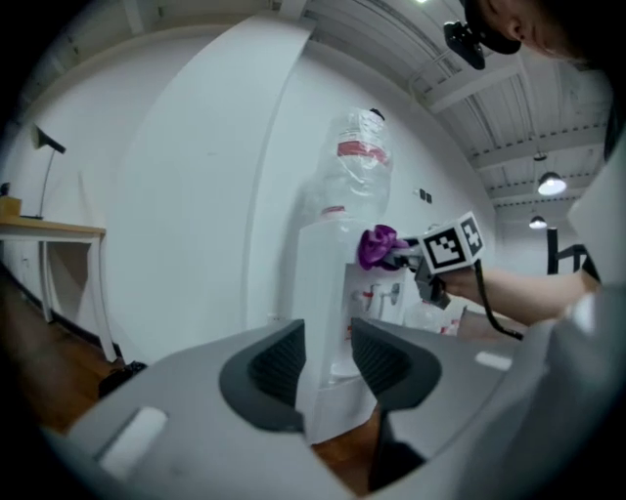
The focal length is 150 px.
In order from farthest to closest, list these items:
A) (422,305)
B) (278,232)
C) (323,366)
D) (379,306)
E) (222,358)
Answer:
(422,305) → (278,232) → (379,306) → (323,366) → (222,358)

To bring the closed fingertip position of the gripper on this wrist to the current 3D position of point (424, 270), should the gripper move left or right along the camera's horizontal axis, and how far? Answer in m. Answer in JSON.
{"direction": "right", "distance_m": 0.171}

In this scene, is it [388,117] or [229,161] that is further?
[388,117]

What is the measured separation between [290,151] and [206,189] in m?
0.506

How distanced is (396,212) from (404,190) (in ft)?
0.756

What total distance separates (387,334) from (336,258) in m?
0.229

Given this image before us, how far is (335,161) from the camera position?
415 millimetres

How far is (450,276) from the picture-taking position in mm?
187

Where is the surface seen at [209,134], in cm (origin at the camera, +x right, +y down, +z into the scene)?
(-36.1, -37.9, 34.8)

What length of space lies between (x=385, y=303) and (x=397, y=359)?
0.408 metres

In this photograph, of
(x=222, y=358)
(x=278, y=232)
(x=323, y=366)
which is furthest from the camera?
(x=278, y=232)

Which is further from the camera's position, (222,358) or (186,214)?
(186,214)

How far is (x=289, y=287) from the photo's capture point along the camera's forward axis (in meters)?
0.690

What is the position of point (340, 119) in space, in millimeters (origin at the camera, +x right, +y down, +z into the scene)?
(78, -455, 419)

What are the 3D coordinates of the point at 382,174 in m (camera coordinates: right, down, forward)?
(0.197, -0.228, 0.405)

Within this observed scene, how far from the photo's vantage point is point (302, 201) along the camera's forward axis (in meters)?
0.717

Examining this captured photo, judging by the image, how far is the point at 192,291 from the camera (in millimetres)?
348

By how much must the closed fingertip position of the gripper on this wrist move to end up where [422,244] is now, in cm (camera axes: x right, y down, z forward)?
(14.9, -5.9, 8.8)

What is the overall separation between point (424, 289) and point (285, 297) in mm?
600

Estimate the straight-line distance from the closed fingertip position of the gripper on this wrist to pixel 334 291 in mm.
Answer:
197

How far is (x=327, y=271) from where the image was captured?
0.328m

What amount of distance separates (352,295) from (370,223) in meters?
0.185

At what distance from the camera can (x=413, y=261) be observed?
23.8 centimetres

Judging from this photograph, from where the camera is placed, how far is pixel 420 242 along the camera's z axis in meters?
0.200

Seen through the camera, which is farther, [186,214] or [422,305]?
[422,305]

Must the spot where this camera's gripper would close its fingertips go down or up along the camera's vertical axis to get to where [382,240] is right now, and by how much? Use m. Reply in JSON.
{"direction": "up", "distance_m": 0.069}

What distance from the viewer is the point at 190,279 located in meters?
0.346
